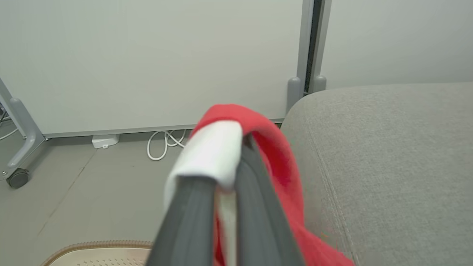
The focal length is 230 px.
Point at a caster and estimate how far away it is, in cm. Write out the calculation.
Position in the image: (17, 178)
Opposite edges: (10, 186), (27, 170)
Span in the image = √((27 − 10)² + (186 − 170)²) = 23 px
Actual span ≈ 7.2 cm
Depth = focal length × actual span ÷ span in the image = 230 × 7.2 ÷ 23 = 72.0 cm
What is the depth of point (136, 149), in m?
0.869
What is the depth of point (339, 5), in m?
0.615
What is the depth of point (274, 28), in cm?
65.1
